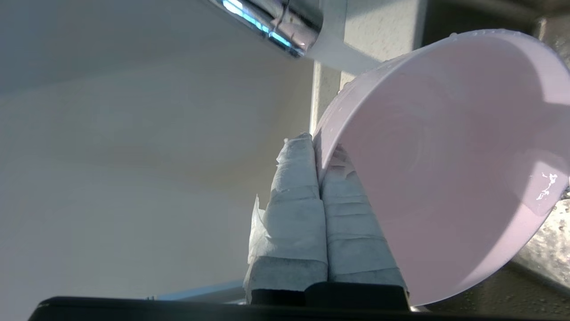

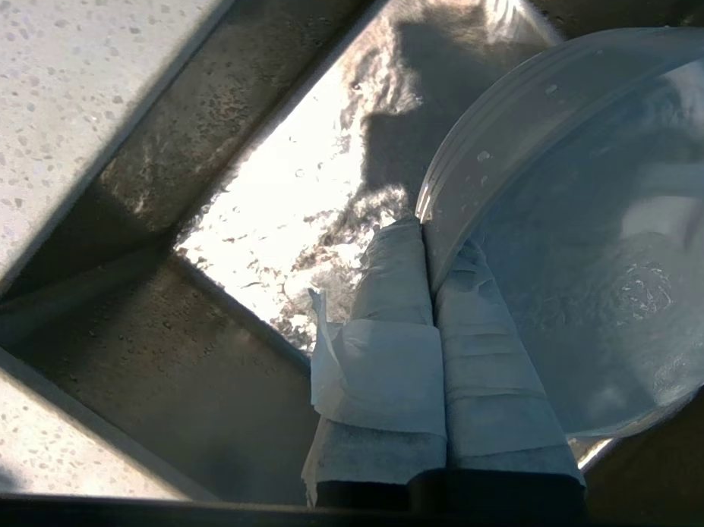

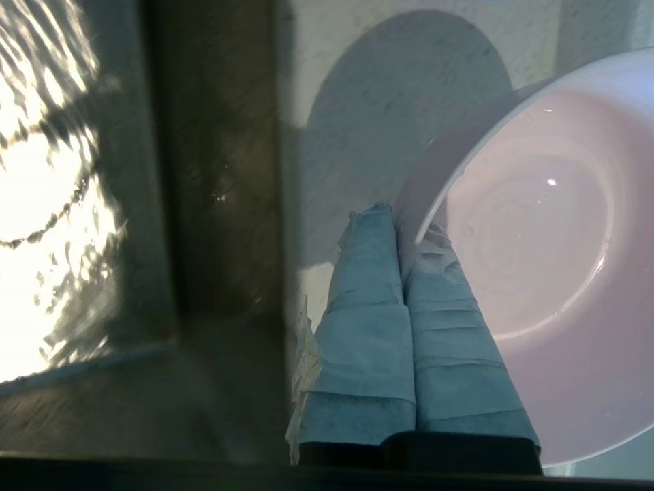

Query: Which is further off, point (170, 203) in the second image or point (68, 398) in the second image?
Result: point (170, 203) in the second image
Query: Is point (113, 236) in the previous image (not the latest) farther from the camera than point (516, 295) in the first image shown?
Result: no
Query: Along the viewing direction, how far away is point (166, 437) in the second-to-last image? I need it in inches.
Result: approx. 11 inches
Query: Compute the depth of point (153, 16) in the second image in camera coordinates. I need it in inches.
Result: approx. 8 inches
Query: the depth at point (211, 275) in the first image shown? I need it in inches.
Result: approx. 20 inches
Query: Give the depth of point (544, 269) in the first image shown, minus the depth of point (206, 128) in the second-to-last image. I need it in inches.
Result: 4 inches
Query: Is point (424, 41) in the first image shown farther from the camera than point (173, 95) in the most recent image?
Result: yes
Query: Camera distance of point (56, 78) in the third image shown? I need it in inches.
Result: approx. 12 inches
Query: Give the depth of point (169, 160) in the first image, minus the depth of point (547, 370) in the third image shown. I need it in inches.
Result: 10 inches
